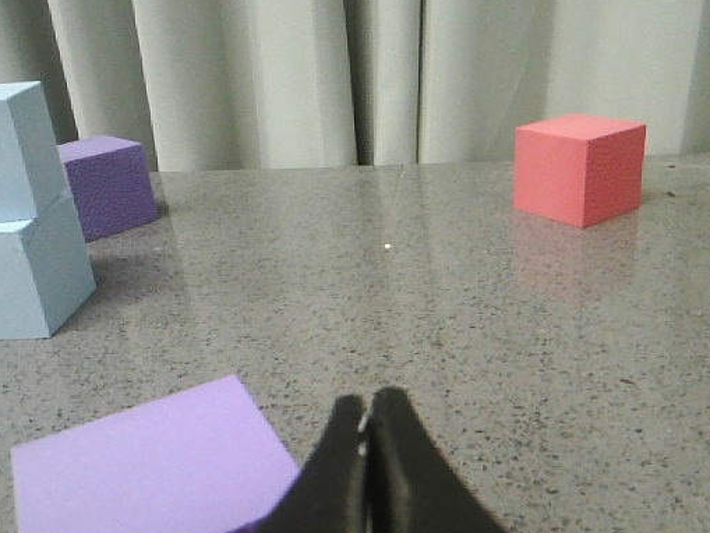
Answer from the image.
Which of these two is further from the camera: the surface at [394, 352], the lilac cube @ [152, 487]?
the surface at [394, 352]
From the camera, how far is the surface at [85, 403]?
approximately 12 inches
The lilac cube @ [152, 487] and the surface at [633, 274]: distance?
approximately 12 inches
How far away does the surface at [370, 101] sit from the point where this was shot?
approximately 25 inches
